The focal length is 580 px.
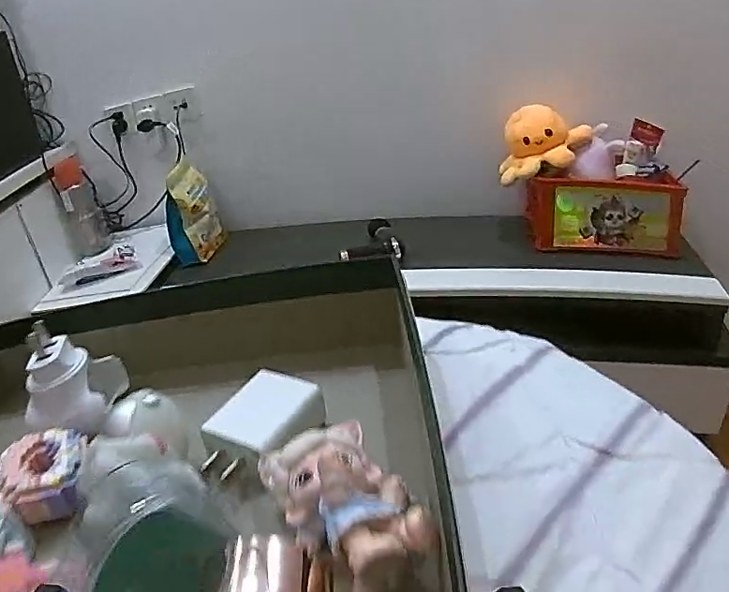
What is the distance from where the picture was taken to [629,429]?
0.26 metres

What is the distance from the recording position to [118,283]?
1.17 metres

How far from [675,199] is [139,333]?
108.6cm

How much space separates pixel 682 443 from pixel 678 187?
97.9cm

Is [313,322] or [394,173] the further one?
[394,173]

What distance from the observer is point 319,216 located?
1413 millimetres

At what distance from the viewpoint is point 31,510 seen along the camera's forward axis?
0.729 ft

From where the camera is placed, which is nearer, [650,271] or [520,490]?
[520,490]

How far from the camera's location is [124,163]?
1.37m

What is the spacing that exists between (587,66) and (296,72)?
645 mm

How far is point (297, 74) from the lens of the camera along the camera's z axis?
1.25 meters

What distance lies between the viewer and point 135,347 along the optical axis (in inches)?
13.01

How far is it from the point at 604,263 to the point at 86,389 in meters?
1.04

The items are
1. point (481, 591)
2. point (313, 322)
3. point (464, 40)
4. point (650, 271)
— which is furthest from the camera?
point (464, 40)

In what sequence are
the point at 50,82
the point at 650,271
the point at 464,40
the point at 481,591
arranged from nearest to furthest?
the point at 481,591, the point at 650,271, the point at 464,40, the point at 50,82

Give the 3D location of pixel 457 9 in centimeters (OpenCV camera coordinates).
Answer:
(21.9, -63.7, 115.1)

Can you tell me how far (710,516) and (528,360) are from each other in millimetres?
135

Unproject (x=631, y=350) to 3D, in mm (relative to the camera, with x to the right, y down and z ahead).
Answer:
(521, 79, 1043)

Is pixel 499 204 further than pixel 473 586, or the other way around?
pixel 499 204

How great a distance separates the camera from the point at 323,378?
1.038ft

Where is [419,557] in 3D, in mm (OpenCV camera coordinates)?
(20, 85, 178)

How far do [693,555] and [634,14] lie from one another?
1.27 metres

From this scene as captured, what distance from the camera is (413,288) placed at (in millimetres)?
1059
